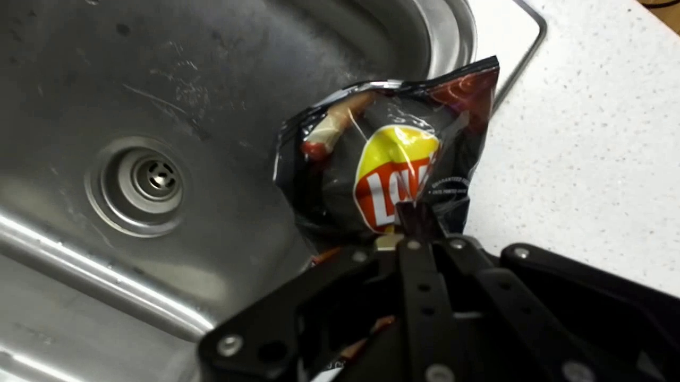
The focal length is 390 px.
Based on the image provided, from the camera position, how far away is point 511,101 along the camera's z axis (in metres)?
0.277

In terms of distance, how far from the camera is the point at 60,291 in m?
0.420

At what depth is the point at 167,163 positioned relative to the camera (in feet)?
1.400

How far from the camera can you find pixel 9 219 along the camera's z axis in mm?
419

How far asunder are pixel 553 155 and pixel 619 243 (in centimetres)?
9.8

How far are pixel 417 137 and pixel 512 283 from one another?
3.14 inches

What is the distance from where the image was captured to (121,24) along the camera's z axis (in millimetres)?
374

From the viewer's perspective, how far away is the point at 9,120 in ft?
1.297

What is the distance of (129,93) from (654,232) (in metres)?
0.492

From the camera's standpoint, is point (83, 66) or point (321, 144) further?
point (83, 66)

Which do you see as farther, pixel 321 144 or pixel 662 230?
pixel 662 230

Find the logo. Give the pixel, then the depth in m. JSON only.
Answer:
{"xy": [395, 174], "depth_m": 0.162}

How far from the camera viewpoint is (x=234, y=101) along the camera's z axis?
1.308 ft

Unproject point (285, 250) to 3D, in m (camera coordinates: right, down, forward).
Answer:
(-0.065, 0.072, 0.437)

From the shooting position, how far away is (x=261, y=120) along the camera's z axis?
1.326 ft

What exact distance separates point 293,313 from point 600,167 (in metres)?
0.290

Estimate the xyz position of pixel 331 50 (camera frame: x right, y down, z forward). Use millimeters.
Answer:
(-12, -135, 382)

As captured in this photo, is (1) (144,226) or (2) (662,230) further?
(1) (144,226)
